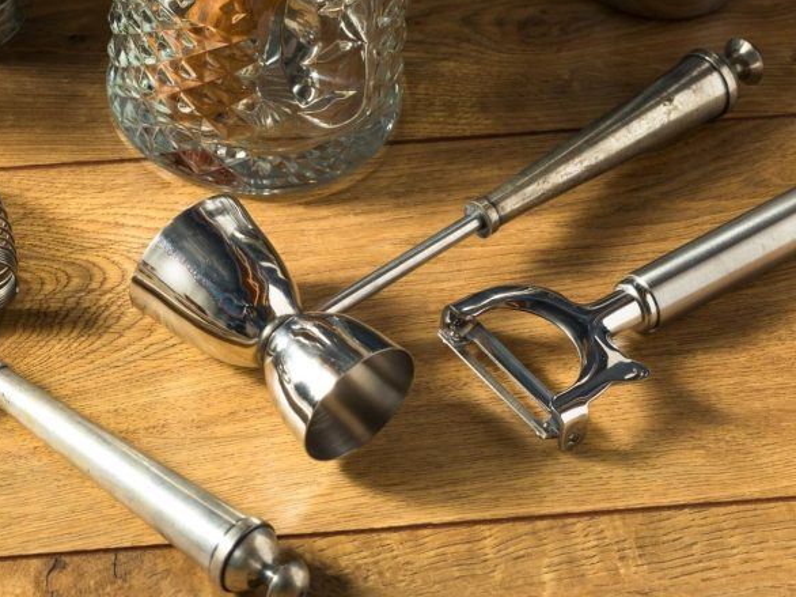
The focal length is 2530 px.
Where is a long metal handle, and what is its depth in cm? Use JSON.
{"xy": [584, 155], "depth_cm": 79.5}
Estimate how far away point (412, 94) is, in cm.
84.2
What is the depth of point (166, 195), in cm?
80.5
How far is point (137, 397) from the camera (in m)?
0.746
